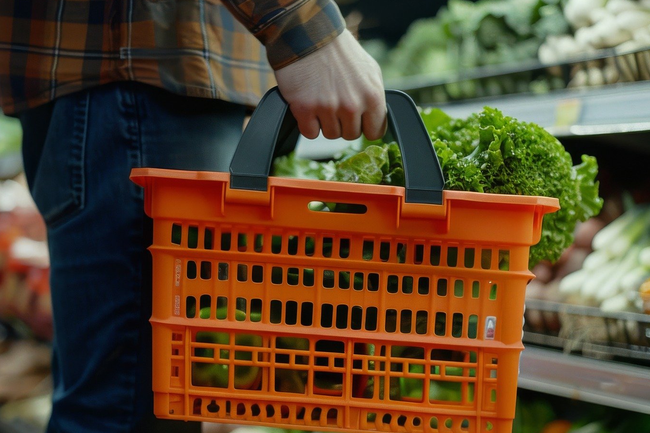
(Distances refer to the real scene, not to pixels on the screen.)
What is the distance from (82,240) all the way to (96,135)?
15 centimetres

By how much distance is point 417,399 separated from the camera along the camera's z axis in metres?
0.90

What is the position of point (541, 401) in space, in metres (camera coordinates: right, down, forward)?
(0.61, 0.52, 1.95)

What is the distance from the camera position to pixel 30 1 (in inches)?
41.1

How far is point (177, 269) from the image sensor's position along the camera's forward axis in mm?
857

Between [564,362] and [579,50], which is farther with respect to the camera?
[579,50]

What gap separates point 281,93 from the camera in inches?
34.1

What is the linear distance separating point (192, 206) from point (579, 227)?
1.42 metres

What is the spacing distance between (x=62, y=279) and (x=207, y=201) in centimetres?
34

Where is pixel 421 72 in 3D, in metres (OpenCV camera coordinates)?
(0.33, -0.49, 2.41)

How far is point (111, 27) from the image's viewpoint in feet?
3.30

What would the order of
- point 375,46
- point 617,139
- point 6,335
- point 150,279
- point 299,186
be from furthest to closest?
point 6,335, point 375,46, point 617,139, point 150,279, point 299,186

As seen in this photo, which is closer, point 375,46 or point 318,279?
point 318,279

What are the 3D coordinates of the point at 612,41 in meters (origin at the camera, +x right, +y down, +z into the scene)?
(0.70, -0.42, 1.70)

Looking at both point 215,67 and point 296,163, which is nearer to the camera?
point 215,67

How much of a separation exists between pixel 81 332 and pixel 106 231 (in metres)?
0.16

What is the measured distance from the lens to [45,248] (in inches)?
122

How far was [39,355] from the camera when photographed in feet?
10.6

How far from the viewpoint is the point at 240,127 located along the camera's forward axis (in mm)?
1125

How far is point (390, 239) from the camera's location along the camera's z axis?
83cm

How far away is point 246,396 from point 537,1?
1585mm

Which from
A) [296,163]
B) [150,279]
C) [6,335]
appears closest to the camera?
[150,279]

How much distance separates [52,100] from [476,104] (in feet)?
3.24
